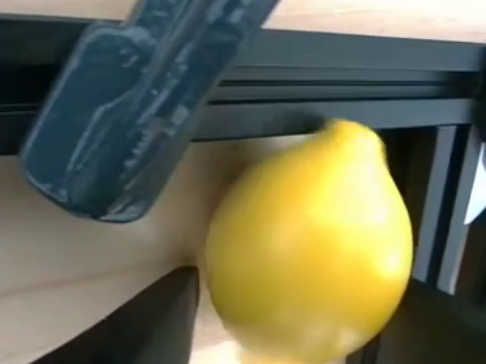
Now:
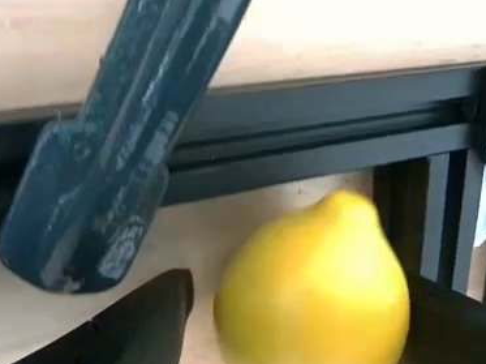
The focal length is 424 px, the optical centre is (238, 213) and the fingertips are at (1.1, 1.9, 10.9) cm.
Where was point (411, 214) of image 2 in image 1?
[413, 184]
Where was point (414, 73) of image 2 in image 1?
[432, 41]
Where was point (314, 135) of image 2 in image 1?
[333, 90]
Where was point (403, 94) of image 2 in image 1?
[420, 60]
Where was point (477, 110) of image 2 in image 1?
[483, 87]
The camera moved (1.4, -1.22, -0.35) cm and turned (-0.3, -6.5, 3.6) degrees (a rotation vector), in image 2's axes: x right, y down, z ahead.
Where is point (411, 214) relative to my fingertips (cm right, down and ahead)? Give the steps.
In image 1: (413, 184)
Lens distortion: small
With the camera's turn undone = (413, 184) rotated by (0.3, 6.5, -3.6) degrees = (470, 167)
Parallax in x = 470 − 411 = 59 px
Pixels from centre = 470 − 238 = 232 px
Depth = (focal length × move right − pixels from centre × move ahead) / parallax = (424 × 1.4 − 232 × (-0.35)) / 59 = (593.6 − (-81.2)) / 59 = 674.8 / 59 = 11.4 cm
Right of the camera = (x − centre x) × depth / focal length = (411 − 238) × 11.4 / 424 = 4.7 cm
Down from the camera = (y − centre y) × depth / focal length = (214 − 213) × 11.4 / 424 = 0.0 cm
Offset = (right, down, depth) − fingertips = (4.7, 0.0, 11.4) − (1.1, 1.9, 10.9) = (3.6, -1.9, 0.5) cm
Would closing now pinch that exact spot? maybe
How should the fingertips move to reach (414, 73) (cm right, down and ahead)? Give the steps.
In image 1: (432, 41)
Lens distortion: small
With the camera's turn undone = (432, 41) rotated by (0.3, 6.5, -3.6) degrees = (482, 14)
Parallax in x = 482 − 414 = 68 px
Pixels from centre = 482 − 238 = 244 px
Depth = (focal length × move right − pixels from centre × move ahead) / parallax = (424 × 1.4 − 244 × (-0.35)) / 68 = (593.6 − (-85.4)) / 68 = 679 / 68 = 10.0 cm
Right of the camera = (x − centre x) × depth / focal length = (414 − 238) × 10.0 / 424 = 4.2 cm
Down from the camera = (y − centre y) × depth / focal length = (73 − 213) × 10.0 / 424 = -3.3 cm
Offset = (right, down, depth) − fingertips = (4.2, -3.3, 10.0) − (1.1, 1.9, 10.9) = (3.1, -5.2, -0.9) cm
Would closing now pinch that exact spot? no
